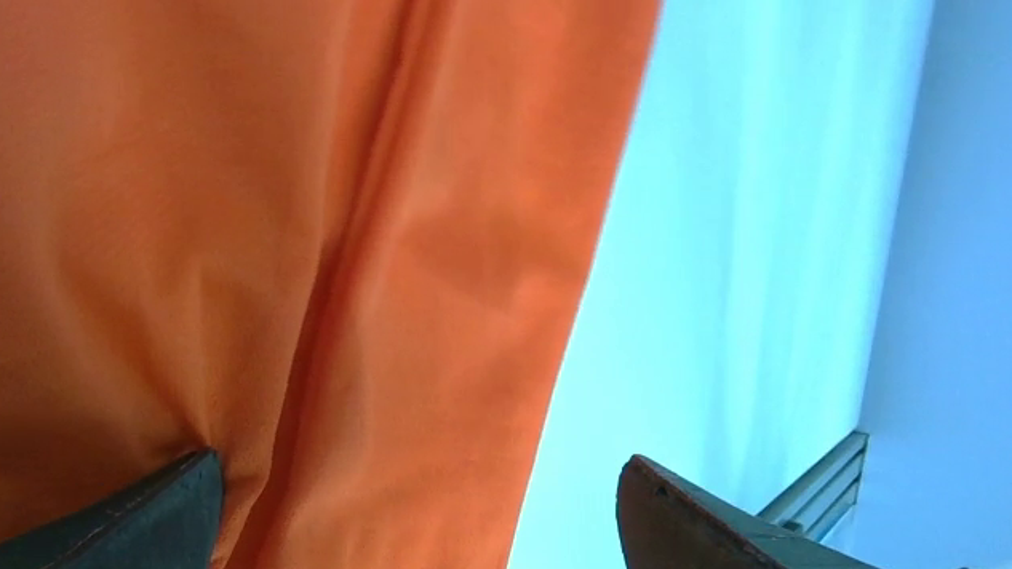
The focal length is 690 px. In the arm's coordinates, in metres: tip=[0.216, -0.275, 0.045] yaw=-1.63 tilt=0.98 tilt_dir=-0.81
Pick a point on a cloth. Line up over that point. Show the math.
Cloth: pixel (408, 320)
Spot straight below the gripper: (342, 450)
Offset right in the picture ≈ 0.021 m
Offset up in the picture ≈ 0.029 m
Picture right, in the arm's axes = (cos(yaw), sin(yaw)) = (cos(-1.63), sin(-1.63)) = (-0.059, -0.998)
Picture up, in the arm's axes = (-sin(yaw), cos(yaw)) = (0.998, -0.059)
Move = offset right × picture right + offset up × picture up = 0.021 × (-0.059, -0.998) + 0.029 × (0.998, -0.059) = (0.028, -0.023) m
Target = tip + move = (0.216, -0.275) + (0.028, -0.023) = (0.244, -0.298) m
Length of the move = √(0.028² + (-0.023)²) = 0.036 m
Lined up already (within 0.02 m)? 0.036 ≥ 0.02, so no
